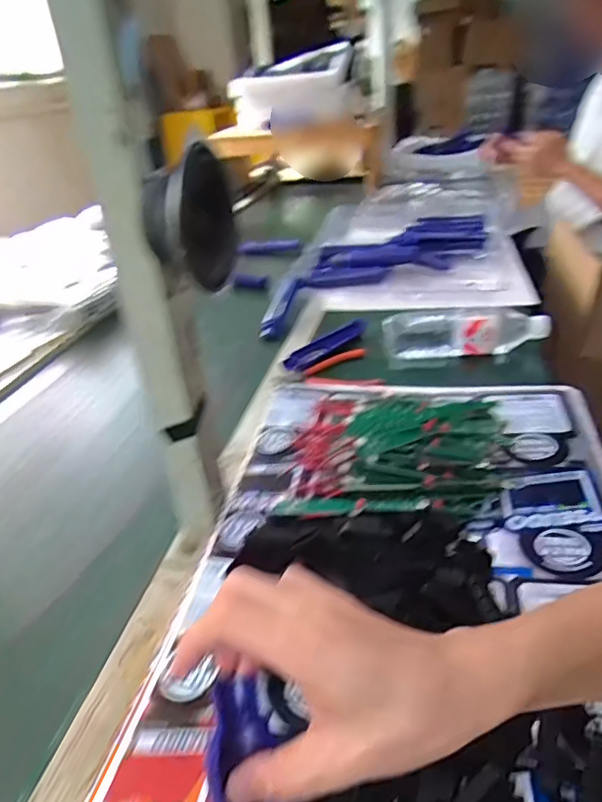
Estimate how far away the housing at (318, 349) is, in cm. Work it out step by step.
Edge pixels: (283, 368), (365, 325)
True size: about 14.2 cm
Size in pixels = sqrt((365 - 283)^2 + (368 - 325)^2) = 93 px
Focal length: about 550 px
Distance = focal length * true size / size in pixels = 550 * 14.2 / 93 = 84.0 cm
